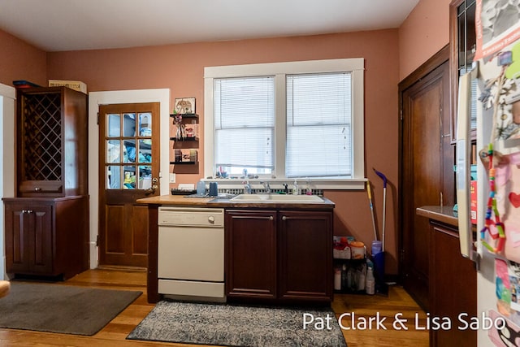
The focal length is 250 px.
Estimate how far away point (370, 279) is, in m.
2.41
